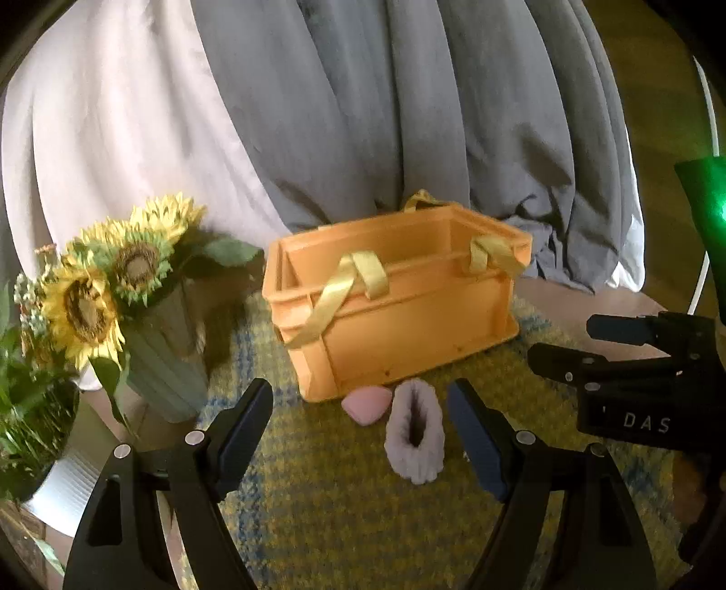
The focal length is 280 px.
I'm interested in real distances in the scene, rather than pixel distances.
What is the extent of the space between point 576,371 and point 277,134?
0.397 m

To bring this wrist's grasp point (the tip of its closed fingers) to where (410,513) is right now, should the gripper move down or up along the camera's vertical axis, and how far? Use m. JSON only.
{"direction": "down", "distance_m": 0.134}

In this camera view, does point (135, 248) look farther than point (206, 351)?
No

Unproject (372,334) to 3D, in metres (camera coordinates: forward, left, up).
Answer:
(0.280, -0.011, -0.028)

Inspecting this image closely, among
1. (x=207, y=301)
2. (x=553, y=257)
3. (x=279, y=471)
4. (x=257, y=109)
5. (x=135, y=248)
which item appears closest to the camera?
(x=135, y=248)

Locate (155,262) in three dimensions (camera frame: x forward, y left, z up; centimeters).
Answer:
(18.3, 16.9, 3.6)

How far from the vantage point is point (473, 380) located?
11.43 inches

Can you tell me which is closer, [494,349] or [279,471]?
[279,471]

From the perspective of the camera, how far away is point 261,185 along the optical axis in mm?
408

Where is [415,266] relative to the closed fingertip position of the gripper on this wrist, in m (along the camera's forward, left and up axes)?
(0.109, -0.047, 0.069)

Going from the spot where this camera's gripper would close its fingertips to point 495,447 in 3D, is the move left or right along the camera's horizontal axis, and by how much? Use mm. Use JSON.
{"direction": "right", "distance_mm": 40}

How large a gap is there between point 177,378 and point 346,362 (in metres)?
0.199

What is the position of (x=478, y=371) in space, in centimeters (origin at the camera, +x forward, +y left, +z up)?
(30.0, -13.6, -7.6)

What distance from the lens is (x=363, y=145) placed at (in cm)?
34.5

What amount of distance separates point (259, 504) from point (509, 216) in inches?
23.93

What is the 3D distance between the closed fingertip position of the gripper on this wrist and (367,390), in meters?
0.147

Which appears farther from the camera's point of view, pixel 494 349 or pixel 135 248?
pixel 494 349

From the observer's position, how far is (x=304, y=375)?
0.989ft

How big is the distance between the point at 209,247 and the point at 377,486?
33.4cm

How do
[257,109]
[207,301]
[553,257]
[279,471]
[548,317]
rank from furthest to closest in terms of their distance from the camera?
[553,257] > [207,301] > [548,317] > [257,109] > [279,471]

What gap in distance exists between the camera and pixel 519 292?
43.6 centimetres

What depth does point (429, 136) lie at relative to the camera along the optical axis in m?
0.340

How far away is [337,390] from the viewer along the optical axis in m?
0.288

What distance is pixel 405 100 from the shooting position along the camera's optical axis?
0.312 metres

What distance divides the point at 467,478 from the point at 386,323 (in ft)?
0.552

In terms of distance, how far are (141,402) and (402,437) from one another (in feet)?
1.303

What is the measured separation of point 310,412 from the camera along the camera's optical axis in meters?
0.287
